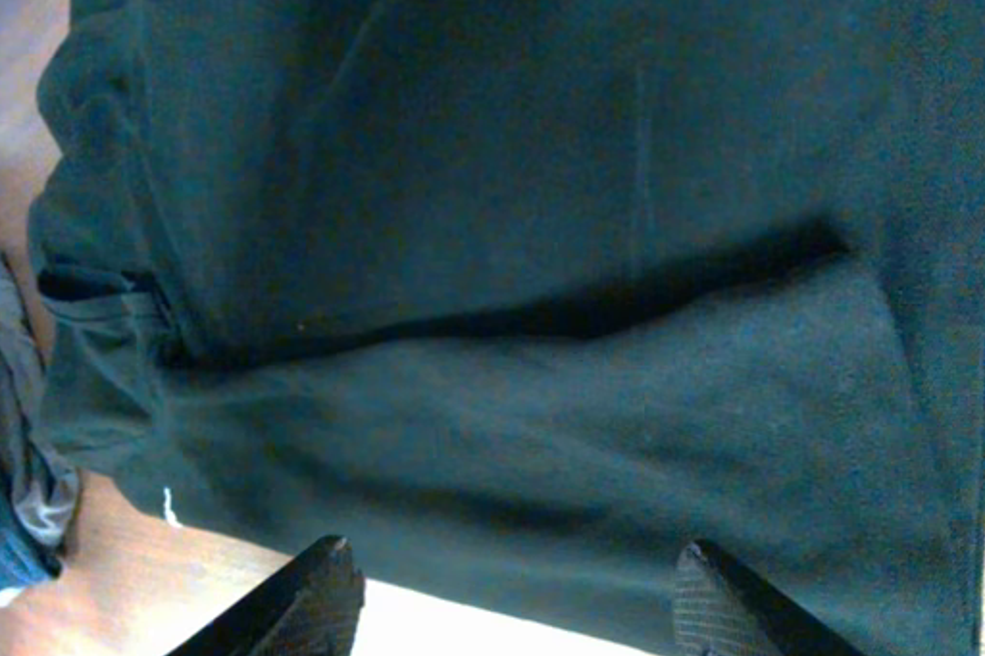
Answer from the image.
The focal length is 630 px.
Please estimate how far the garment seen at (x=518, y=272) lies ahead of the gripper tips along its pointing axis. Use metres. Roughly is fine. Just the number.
0.16

